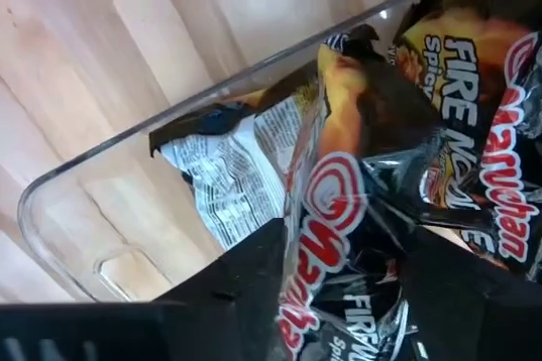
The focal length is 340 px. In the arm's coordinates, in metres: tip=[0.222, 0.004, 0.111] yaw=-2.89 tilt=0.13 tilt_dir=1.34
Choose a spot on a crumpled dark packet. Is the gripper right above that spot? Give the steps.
Crumpled dark packet: pixel (338, 242)
Where the gripper would land: (346, 236)
Offset right in the image ≈ -0.002 m
Offset up in the image ≈ 0.011 m
Image right, in the arm's axes = (cos(yaw), sin(yaw)) = (cos(-2.89), sin(-2.89)) = (-0.969, -0.249)
Image up, in the arm's axes = (-sin(yaw), cos(yaw)) = (0.249, -0.969)
Move = offset right * image right + offset up * image up = -0.002 * (-0.969, -0.249) + 0.011 * (0.249, -0.969) = (0.005, -0.010) m
Target = tip + move = (0.222, 0.004) + (0.005, -0.010) = (0.227, -0.006) m
Distance to move = sqrt(0.005^2 + (-0.010)^2) = 0.011 m
Lined up (within 0.02 m)? 0.011 < 0.02, so yes
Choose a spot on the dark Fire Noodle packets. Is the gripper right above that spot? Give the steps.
Dark Fire Noodle packets: pixel (500, 172)
Where the gripper would land: (346, 236)
Offset right in the image ≈ 0.057 m
Offset up in the image ≈ 0.012 m
Image right, in the arm's axes = (cos(yaw), sin(yaw)) = (cos(-2.89), sin(-2.89)) = (-0.969, -0.249)
Image up, in the arm's axes = (-sin(yaw), cos(yaw)) = (0.249, -0.969)
Move = offset right * image right + offset up * image up = 0.057 * (-0.969, -0.249) + 0.012 * (0.249, -0.969) = (-0.052, -0.026) m
Target = tip + move = (0.222, 0.004) + (-0.052, -0.026) = (0.170, -0.022) m
Distance to move = sqrt((-0.052)^2 + (-0.026)^2) = 0.058 m
Lined up (within 0.02 m)? 0.058 >= 0.02, so no
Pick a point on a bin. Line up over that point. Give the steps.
Bin: pixel (56, 242)
Where the gripper would land: (346, 236)
Offset right in the image ≈ -0.226 m
Offset up in the image ≈ -0.102 m
Image right, in the arm's axes = (cos(yaw), sin(yaw)) = (cos(-2.89), sin(-2.89)) = (-0.969, -0.249)
Image up, in the arm's axes = (-sin(yaw), cos(yaw)) = (0.249, -0.969)
Move = offset right * image right + offset up * image up = -0.226 * (-0.969, -0.249) + (-0.102) * (0.249, -0.969) = (0.194, 0.155) m
Target = tip + move = (0.222, 0.004) + (0.194, 0.155) = (0.416, 0.159) m
Distance to move = sqrt(0.194^2 + 0.155^2) = 0.248 m
Already lined up (within 0.02 m)? 0.248 >= 0.02, so no
